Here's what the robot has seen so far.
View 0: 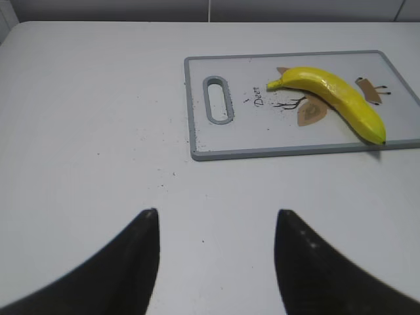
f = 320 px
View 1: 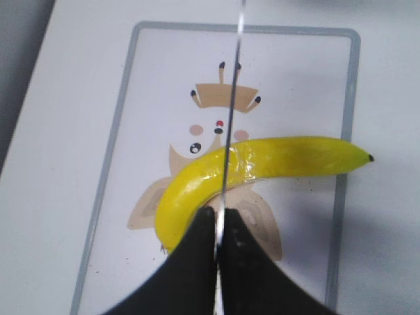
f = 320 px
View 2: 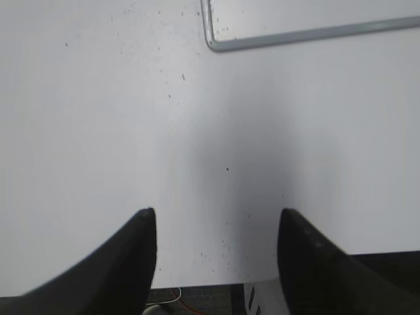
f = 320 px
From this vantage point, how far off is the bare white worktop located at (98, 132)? About 11.6 inches.
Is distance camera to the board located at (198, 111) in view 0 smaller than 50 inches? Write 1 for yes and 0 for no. 1
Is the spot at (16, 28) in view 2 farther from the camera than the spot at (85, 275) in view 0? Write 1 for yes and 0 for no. 1
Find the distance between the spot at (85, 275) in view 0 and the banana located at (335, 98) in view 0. About 18.3 inches.
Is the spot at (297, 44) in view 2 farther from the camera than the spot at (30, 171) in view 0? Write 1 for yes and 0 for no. 0
